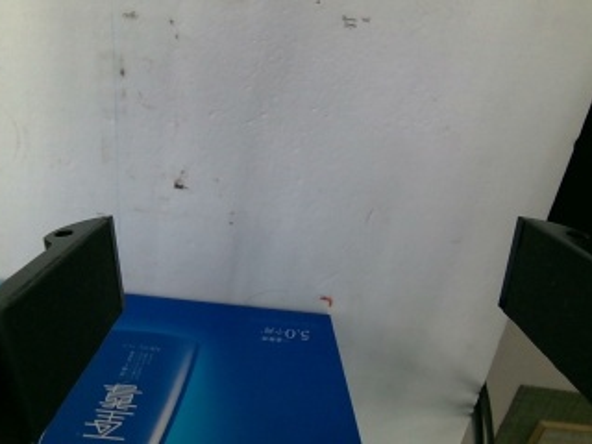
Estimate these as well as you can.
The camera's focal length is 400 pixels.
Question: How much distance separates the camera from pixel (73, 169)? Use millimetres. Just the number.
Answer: 253

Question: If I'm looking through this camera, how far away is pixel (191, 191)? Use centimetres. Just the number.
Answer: 26

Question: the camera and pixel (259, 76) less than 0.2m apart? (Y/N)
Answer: N

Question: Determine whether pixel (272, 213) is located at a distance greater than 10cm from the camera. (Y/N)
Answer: Y

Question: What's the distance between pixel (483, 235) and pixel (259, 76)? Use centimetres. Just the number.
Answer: 19

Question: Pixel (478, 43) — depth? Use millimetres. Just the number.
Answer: 245

